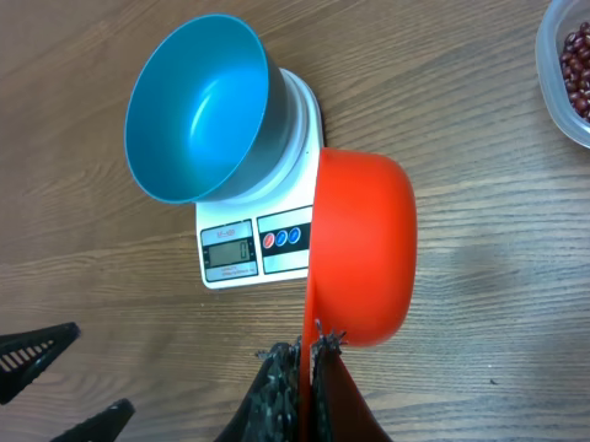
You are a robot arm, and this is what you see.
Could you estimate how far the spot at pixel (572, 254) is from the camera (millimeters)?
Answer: Its depth is about 268mm.
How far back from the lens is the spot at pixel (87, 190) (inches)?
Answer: It's 22.9in away.
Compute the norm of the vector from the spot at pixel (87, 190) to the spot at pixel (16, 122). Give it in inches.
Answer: 11.2in
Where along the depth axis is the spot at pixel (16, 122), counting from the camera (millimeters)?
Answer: I'd say 731mm.
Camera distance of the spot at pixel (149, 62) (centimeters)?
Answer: Around 37.8cm.
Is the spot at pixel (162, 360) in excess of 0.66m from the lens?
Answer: No.
